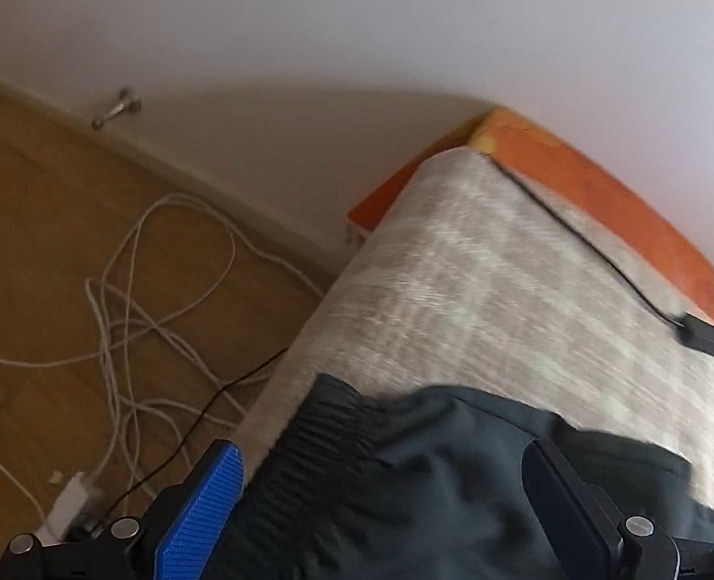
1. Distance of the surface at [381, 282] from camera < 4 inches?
Nope.
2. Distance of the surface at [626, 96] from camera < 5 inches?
Nope.
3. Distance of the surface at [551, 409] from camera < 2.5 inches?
Nope.
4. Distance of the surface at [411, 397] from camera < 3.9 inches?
Nope.
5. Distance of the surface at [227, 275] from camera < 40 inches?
Yep.
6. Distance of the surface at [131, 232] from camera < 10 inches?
Nope.
